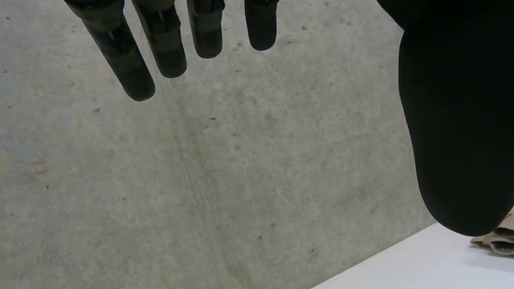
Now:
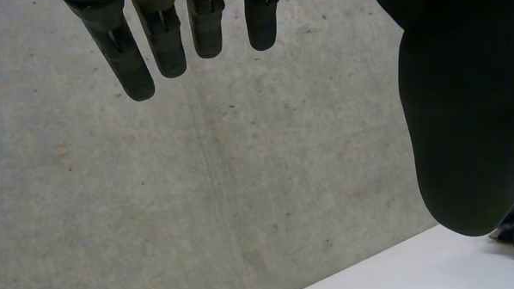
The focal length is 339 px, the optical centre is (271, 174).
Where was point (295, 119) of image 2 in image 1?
[277, 129]
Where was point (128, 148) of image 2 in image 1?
[108, 163]
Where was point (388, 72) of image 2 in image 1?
[369, 81]
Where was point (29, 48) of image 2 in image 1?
[3, 64]
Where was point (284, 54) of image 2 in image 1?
[265, 65]
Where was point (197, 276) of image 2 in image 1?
out of view
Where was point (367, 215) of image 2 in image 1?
[352, 223]
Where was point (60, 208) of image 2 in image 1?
[38, 227]
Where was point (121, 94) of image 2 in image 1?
[100, 108]
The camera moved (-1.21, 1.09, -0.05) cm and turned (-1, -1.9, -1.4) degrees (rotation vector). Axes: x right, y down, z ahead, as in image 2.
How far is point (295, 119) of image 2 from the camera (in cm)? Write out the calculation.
Same point in image 1: (277, 129)
Lens distortion: small
Corrected for the turn = (277, 129) rotated by (1, 1.9, 1.4) degrees = (289, 123)
Disparity in x = 289 - 295 = -6 px, too small to triangulate
Estimated depth: about 76.8 cm
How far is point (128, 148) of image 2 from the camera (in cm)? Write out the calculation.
Same point in image 1: (108, 163)
Lens distortion: small
Corrected for the turn = (108, 163) rotated by (1, 1.9, 1.4) degrees = (122, 153)
Disparity in x = 122 - 128 = -6 px, too small to triangulate
Estimated depth: about 62.8 cm
